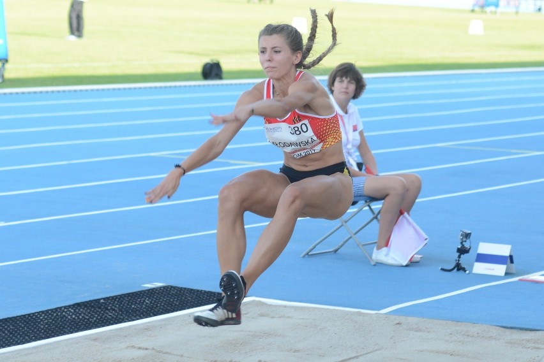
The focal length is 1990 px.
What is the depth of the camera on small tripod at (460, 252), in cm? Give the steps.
Endpoints: (466, 230), (466, 273)
Physical size ≈ 30.0 cm
Size in pixels = 273 − 230 = 43 px
Distance = focal length × physical size ÷ size in pixels = 1990 × 30.0 ÷ 43 = 1388.4 cm
